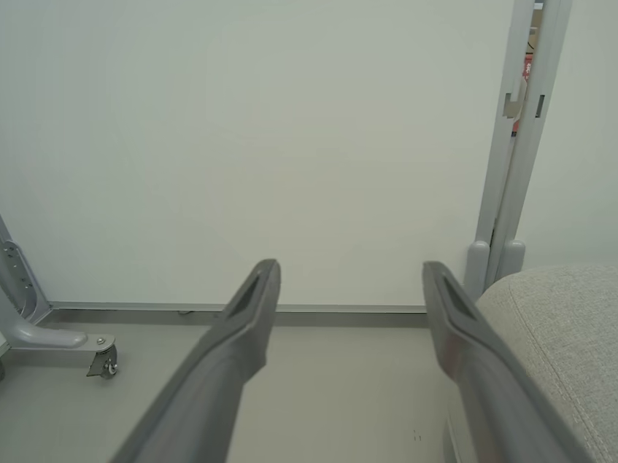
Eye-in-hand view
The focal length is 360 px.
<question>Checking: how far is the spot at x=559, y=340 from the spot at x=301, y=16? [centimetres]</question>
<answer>Just about 54.1 cm.</answer>
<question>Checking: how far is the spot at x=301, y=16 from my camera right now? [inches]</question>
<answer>21.4 in or so.</answer>
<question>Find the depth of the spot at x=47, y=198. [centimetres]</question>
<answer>73.8 cm, roughly.</answer>
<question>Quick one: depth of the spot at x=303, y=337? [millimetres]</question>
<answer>801 mm.</answer>
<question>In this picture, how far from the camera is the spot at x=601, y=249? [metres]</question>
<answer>The depth is 0.645 m.</answer>
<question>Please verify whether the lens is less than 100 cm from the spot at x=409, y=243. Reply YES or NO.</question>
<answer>YES</answer>
